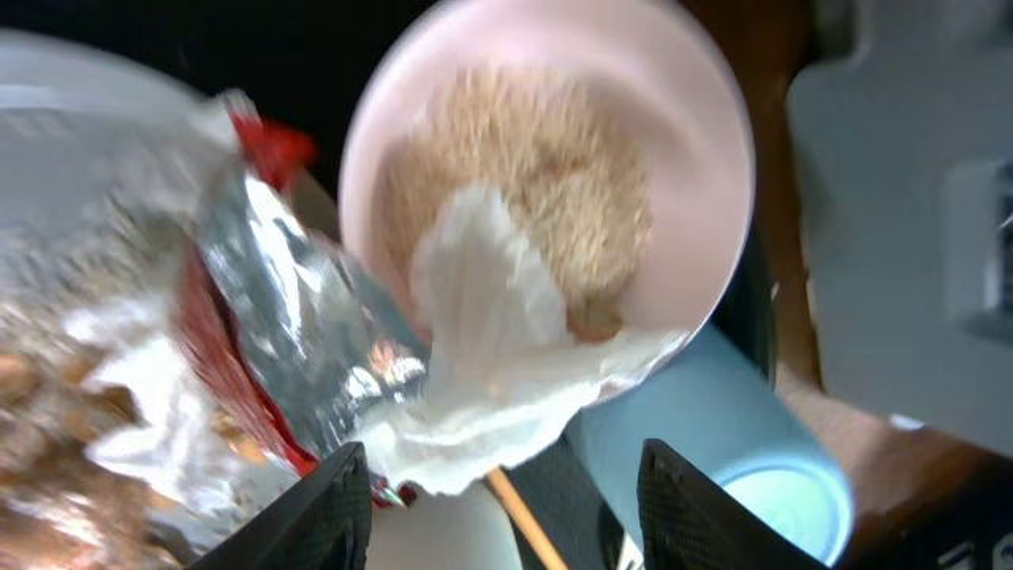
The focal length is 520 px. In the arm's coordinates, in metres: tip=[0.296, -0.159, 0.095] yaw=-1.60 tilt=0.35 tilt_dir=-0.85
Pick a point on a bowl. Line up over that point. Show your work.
Bowl: at (694, 155)
Going straight down, the gripper lands at: (436, 320)
Error right in the picture: about 0.082 m
Error up in the picture: about 0.059 m
Picture right, in the arm's axes = (cos(yaw), sin(yaw)) = (cos(-1.60), sin(-1.60)) = (-0.029, -1.000)
Picture up, in the arm's axes = (-sin(yaw), cos(yaw)) = (1.000, -0.029)
Move = error right * picture right + error up * picture up = 0.082 * (-0.029, -1.000) + 0.059 * (1.000, -0.029) = (0.057, -0.084) m
Goal = tip + move = (0.296, -0.159) + (0.057, -0.084) = (0.353, -0.243) m
Length of the move = sqrt(0.057^2 + (-0.084)^2) = 0.102 m
Lined up to begin with (within 0.02 m)? 0.102 >= 0.02, so no
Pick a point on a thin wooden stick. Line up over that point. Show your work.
Thin wooden stick: at (512, 501)
Going straight down, the gripper lands at: (436, 320)
Error right in the picture: about 0.027 m
Error up in the picture: about -0.072 m
Picture right, in the arm's axes = (cos(yaw), sin(yaw)) = (cos(-1.60), sin(-1.60)) = (-0.029, -1.000)
Picture up, in the arm's axes = (-sin(yaw), cos(yaw)) = (1.000, -0.029)
Move = error right * picture right + error up * picture up = 0.027 * (-0.029, -1.000) + (-0.072) * (1.000, -0.029) = (-0.073, -0.025) m
Goal = tip + move = (0.296, -0.159) + (-0.073, -0.025) = (0.223, -0.184) m
Length of the move = sqrt((-0.073)^2 + (-0.025)^2) = 0.077 m
Lined up to begin with (within 0.02 m)? 0.077 >= 0.02, so no
